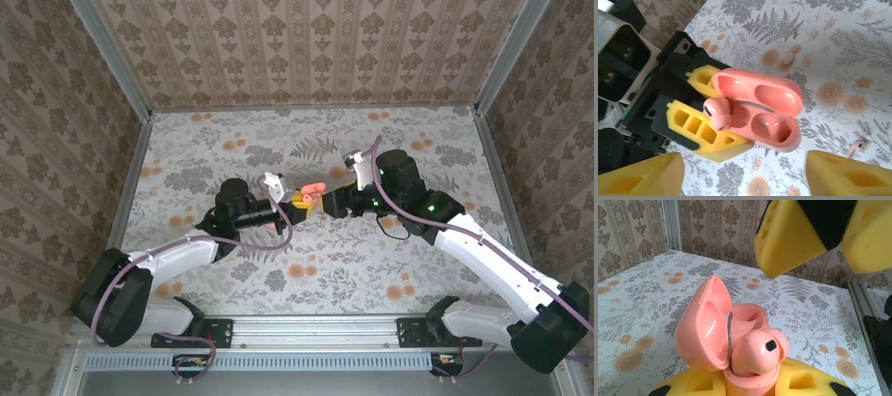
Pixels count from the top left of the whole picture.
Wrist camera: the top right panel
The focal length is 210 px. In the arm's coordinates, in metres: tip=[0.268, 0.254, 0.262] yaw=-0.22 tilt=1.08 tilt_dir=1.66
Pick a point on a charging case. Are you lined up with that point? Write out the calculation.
Charging case: pixel (782, 138)
Where the gripper would land if it went straight down: (834, 191)
Error right in the image: about 0.008 m (as if seen from straight overhead; perspective puts the point's pixel left of the landing spot)
Error up in the image: about 0.018 m
Image right, in the arm's axes = (cos(yaw), sin(yaw)) = (cos(-0.22), sin(-0.22)) = (0.976, -0.218)
Image up, in the arm's axes = (-sin(yaw), cos(yaw)) = (0.218, 0.976)
Move = error right * image right + error up * image up = 0.008 * (0.976, -0.218) + 0.018 * (0.218, 0.976) = (0.012, 0.016) m
New position = tip + move = (0.268, 0.254) + (0.012, 0.016) = (0.280, 0.270) m
Length of the move = sqrt(0.012^2 + 0.016^2) = 0.02000 m
Lined up (within 0.02 m)? 0.02000 >= 0.02, so no
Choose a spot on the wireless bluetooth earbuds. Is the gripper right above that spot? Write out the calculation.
Wireless bluetooth earbuds: pixel (717, 112)
Where the gripper would land if it went straight down: (834, 191)
Error right in the image: about -0.023 m
Error up in the image: about 0.032 m
Image right, in the arm's axes = (cos(yaw), sin(yaw)) = (cos(-0.22), sin(-0.22)) = (0.976, -0.218)
Image up, in the arm's axes = (-sin(yaw), cos(yaw)) = (0.218, 0.976)
Move = error right * image right + error up * image up = -0.023 * (0.976, -0.218) + 0.032 * (0.218, 0.976) = (-0.015, 0.036) m
New position = tip + move = (0.268, 0.254) + (-0.015, 0.036) = (0.253, 0.290) m
Length of the move = sqrt((-0.015)^2 + 0.036^2) = 0.039 m
Lined up (within 0.02 m)? 0.039 >= 0.02, so no
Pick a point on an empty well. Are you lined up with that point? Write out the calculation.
Empty well: pixel (769, 127)
Where the gripper would land if it went straight down: (834, 191)
Error right in the image: about 0.002 m
Error up in the image: about 0.025 m
Image right, in the arm's axes = (cos(yaw), sin(yaw)) = (cos(-0.22), sin(-0.22)) = (0.976, -0.218)
Image up, in the arm's axes = (-sin(yaw), cos(yaw)) = (0.218, 0.976)
Move = error right * image right + error up * image up = 0.002 * (0.976, -0.218) + 0.025 * (0.218, 0.976) = (0.007, 0.024) m
New position = tip + move = (0.268, 0.254) + (0.007, 0.024) = (0.275, 0.278) m
Length of the move = sqrt(0.007^2 + 0.024^2) = 0.025 m
Lined up (within 0.02 m)? 0.025 >= 0.02, so no
